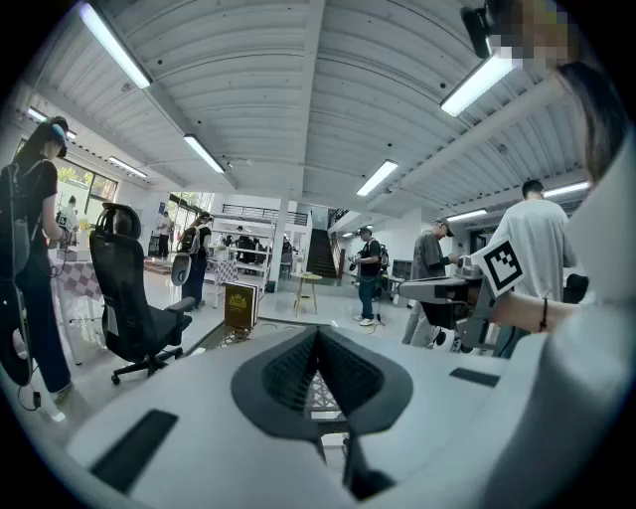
[request] Camera distance of the brown box @ (x=240, y=306)?
[reply] It's roughly 2.2 feet from the lens.
[request] What's the camera's distance to the surface at (x=220, y=148)?
[reply] Maybe 7.2 feet.
[request] Looking at this photo, what's the depth of the surface at (x=299, y=177)?
[reply] The depth is 10.0 feet.
[request] Is the surface at (x=206, y=177) located more distant from the camera compared to the surface at (x=391, y=187)?
[reply] yes
[request] Determine whether the surface at (x=337, y=387) is positioned at a distance of less than 0.1 feet from the camera.
[reply] no
[request] How much distance separates the camera from the surface at (x=308, y=185)?
[reply] Looks like 11.7 feet.
